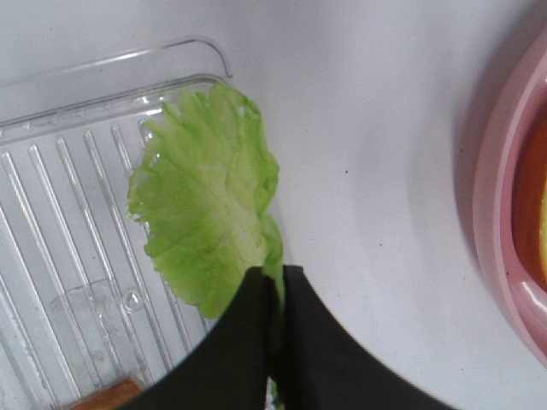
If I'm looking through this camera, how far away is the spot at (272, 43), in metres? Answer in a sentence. The distance between the lens and the spot at (272, 43) is 0.17 meters.
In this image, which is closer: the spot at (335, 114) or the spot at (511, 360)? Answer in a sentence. Comparing the spot at (335, 114) with the spot at (511, 360), the nearer to the camera is the spot at (335, 114).
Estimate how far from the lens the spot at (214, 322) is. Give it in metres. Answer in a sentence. The image puts the spot at (214, 322) at a depth of 0.20 meters.
